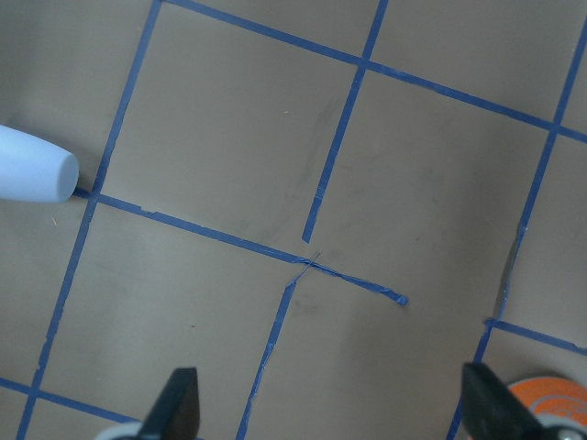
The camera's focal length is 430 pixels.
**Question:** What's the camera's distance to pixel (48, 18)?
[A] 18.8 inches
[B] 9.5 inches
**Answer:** [A] 18.8 inches

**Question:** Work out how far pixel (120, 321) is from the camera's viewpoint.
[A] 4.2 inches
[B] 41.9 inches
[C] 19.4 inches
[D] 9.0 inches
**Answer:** [C] 19.4 inches

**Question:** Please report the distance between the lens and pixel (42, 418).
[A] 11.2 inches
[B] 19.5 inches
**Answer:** [B] 19.5 inches

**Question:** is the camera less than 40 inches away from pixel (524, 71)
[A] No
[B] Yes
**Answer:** [B] Yes

